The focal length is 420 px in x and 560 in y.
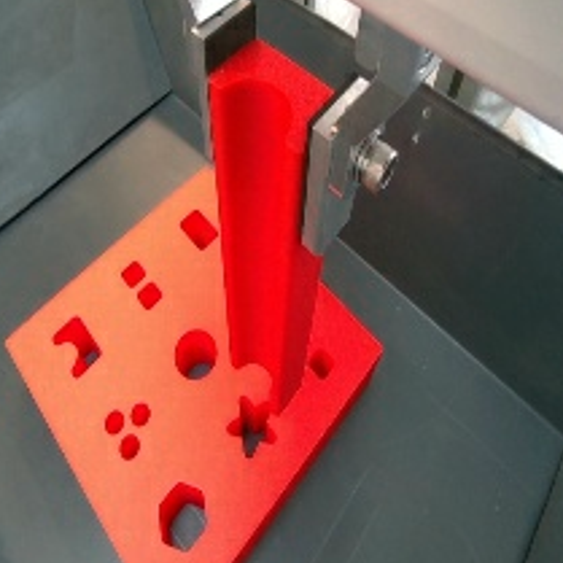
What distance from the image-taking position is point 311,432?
0.320 metres

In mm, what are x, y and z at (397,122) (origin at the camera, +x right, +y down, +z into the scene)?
(101, -105, 375)

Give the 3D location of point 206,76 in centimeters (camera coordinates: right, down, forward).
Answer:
(-2.3, -4.6, 12.4)

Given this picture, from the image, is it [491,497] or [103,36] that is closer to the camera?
[491,497]

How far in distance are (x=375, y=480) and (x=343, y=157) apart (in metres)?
0.296

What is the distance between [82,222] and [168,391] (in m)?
0.214

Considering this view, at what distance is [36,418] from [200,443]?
0.162 meters

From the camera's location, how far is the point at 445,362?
1.337 ft

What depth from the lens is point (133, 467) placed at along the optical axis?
299 mm

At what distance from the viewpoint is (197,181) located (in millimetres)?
419

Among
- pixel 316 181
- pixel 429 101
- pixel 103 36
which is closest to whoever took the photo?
pixel 316 181

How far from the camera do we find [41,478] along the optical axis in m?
0.336

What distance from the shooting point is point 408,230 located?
1.327 feet

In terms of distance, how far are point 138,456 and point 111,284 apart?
12.1 cm

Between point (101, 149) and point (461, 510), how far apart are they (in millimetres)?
473

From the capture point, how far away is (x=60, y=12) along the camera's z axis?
1.542ft

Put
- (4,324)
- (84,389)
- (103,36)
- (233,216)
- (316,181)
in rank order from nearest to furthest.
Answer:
(316,181)
(233,216)
(84,389)
(4,324)
(103,36)

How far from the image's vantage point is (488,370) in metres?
0.406

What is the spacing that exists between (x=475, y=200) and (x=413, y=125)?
0.069 m

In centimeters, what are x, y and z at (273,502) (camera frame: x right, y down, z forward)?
(-0.6, 11.6, 29.7)

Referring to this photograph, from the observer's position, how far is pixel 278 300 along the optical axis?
167 mm

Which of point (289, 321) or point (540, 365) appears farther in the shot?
point (540, 365)

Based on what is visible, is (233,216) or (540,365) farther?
(540,365)
